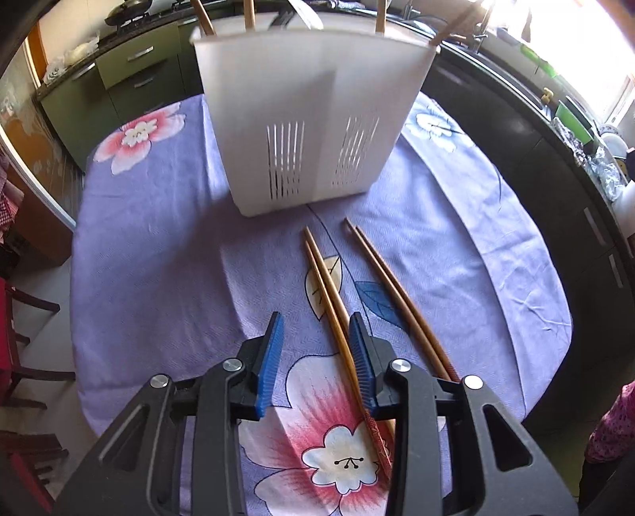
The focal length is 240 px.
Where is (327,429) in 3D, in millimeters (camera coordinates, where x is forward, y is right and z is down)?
(148, 9, 124)

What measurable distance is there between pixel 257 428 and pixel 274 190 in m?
0.181

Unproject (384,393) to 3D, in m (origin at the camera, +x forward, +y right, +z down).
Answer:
(0.066, 0.022, 0.042)

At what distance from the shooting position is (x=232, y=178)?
0.160 metres

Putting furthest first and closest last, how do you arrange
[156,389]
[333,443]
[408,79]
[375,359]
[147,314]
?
[147,314] > [333,443] > [408,79] > [375,359] > [156,389]

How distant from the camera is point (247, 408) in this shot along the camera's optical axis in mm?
63

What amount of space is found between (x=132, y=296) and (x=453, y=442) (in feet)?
0.779

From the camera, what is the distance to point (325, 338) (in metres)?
0.176

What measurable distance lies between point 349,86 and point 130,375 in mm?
261

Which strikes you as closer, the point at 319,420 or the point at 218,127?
the point at 218,127

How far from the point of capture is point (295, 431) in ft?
0.473

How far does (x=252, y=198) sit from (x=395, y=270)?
135mm

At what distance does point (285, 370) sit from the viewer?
16.3 centimetres

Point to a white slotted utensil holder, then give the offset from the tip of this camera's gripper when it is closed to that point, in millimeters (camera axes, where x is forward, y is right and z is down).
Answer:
(305, 118), offset (-1, -6, -120)

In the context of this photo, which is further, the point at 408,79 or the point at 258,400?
the point at 408,79

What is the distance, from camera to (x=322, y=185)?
20.0 centimetres

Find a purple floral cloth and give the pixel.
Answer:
(158, 246)

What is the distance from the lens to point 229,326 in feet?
0.558

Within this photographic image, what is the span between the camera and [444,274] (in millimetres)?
209
